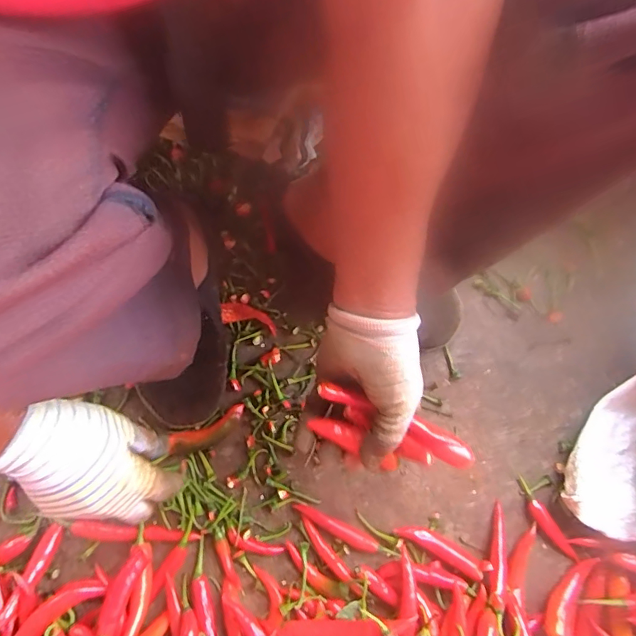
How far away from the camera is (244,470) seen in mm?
509

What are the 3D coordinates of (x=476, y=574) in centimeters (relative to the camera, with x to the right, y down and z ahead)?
(16.0, 26.0, 47.9)

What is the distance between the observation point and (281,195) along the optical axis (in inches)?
21.12

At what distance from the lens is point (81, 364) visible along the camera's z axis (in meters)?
0.292

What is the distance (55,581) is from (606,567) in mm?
563

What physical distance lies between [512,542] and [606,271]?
1.095 feet

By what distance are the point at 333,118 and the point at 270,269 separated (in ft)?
0.935

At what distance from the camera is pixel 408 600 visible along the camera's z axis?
17.82 inches

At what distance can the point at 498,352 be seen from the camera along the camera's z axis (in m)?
0.535

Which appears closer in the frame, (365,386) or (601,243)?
(365,386)

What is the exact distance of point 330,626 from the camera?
440 mm

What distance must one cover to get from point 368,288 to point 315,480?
0.887 ft

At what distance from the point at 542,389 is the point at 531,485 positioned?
10.5cm

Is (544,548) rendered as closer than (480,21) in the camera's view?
No

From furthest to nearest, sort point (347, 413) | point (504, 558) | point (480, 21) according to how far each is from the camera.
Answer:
1. point (504, 558)
2. point (347, 413)
3. point (480, 21)

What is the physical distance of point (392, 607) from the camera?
465 millimetres

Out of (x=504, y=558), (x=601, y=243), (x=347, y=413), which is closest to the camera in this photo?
(x=347, y=413)

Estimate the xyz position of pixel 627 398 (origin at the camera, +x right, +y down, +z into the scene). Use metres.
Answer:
(0.327, 0.085, 0.500)

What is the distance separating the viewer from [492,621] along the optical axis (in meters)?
0.444

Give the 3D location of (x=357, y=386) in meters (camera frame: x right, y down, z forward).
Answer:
(0.031, 0.054, 0.373)

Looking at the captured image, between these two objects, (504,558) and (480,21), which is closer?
(480,21)

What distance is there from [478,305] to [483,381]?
0.088 m

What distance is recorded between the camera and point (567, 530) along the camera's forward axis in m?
0.497
